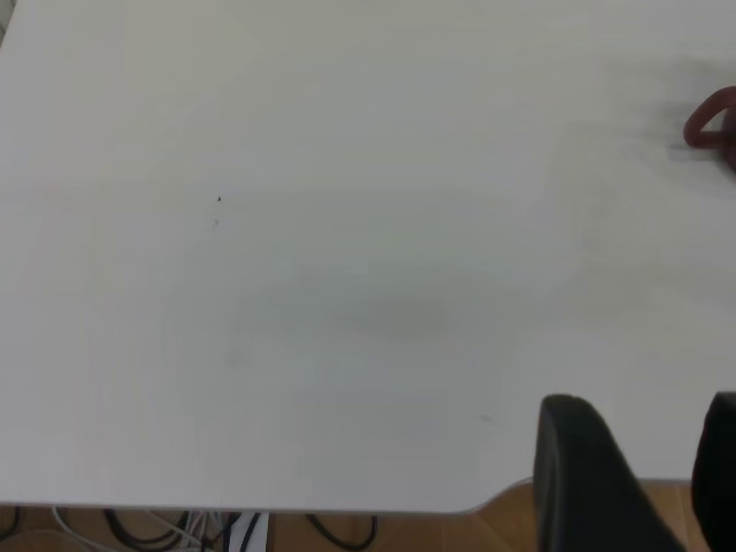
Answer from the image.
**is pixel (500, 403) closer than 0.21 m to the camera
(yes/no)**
no

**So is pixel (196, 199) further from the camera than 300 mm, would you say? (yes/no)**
yes

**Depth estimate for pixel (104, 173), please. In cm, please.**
approx. 57.5 cm

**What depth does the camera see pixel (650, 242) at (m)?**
approx. 0.529 m

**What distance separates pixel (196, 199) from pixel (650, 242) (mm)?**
approx. 351 mm

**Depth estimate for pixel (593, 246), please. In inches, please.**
approx. 20.8 in

